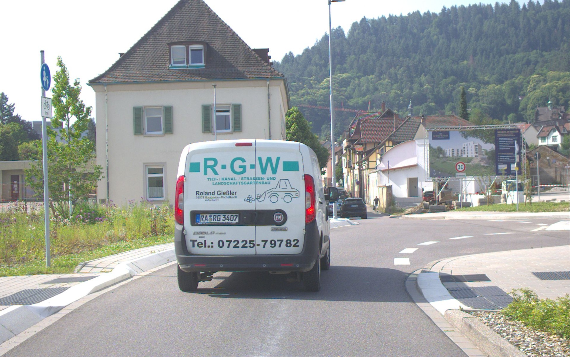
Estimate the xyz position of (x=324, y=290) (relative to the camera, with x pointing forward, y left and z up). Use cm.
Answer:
(1198, -49, -134)

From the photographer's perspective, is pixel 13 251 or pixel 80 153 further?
pixel 80 153

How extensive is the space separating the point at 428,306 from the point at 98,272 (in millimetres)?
5483

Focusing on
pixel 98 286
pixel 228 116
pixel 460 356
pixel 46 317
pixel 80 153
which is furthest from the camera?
pixel 228 116

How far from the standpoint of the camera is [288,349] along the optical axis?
8479 mm

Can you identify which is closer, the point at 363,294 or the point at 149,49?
the point at 363,294

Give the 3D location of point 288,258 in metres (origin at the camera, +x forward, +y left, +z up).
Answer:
(11.62, -0.06, -0.94)

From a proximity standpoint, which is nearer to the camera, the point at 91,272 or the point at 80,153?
the point at 91,272

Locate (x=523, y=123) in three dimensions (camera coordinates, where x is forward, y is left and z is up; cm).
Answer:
(6661, -1576, 338)

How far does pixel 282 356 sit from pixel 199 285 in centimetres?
410

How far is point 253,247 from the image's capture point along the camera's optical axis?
11616 mm

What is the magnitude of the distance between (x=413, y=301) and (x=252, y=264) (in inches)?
74.1

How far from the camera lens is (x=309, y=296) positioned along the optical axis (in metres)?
12.0

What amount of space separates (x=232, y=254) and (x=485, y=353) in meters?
4.15

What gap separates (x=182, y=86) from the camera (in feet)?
204

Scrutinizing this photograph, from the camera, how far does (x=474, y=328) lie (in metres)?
9.00

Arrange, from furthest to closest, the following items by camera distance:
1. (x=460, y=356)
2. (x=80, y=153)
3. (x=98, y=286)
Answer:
(x=80, y=153)
(x=98, y=286)
(x=460, y=356)

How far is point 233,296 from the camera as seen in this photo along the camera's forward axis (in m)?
12.1

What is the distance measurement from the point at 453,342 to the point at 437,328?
78cm

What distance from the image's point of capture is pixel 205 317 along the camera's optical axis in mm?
10358

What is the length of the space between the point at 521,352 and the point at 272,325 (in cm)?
288

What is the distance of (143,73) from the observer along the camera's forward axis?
205 feet

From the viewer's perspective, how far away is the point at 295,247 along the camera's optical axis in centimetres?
1157
